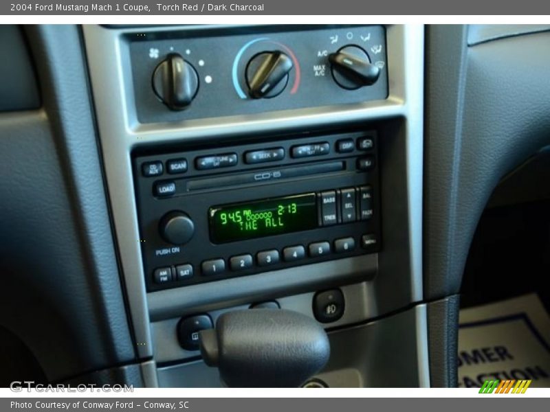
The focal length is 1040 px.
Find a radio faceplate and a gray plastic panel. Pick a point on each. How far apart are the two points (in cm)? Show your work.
Radio faceplate: at (257, 207), depth ≈ 82.9 cm
Gray plastic panel: at (279, 121), depth ≈ 78.4 cm
Difference across the image ≈ 6.7 cm
Depth difference = 82.9 - 78.4 = 4.5 cm
Distance = √(difference across the image² + depth difference²) = √(6.7² + 4.5²) = 8.1 cm
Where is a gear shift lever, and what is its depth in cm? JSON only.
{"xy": [265, 347], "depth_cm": 73.3}
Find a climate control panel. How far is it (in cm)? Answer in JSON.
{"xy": [256, 71], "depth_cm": 77.4}
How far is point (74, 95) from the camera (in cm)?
72.8
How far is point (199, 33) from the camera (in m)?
0.755
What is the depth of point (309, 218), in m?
0.844
